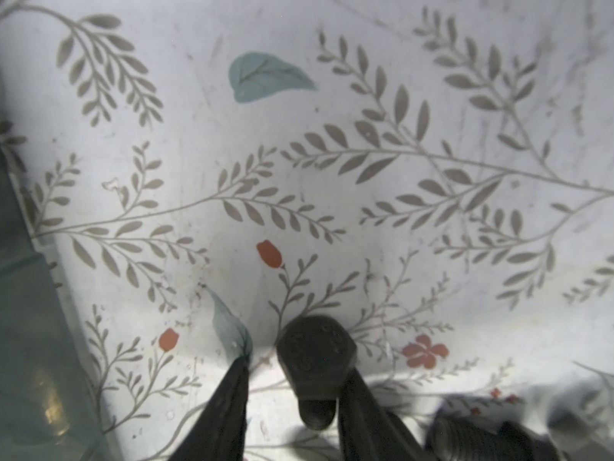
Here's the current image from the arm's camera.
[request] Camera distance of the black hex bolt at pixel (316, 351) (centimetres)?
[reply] 8.3 cm
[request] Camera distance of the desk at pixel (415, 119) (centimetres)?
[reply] 7.3 cm
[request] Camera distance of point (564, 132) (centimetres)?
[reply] 7.4 cm
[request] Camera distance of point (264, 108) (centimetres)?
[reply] 7.1 cm
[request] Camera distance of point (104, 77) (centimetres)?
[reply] 6.8 cm
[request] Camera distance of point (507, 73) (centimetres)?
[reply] 7.0 cm
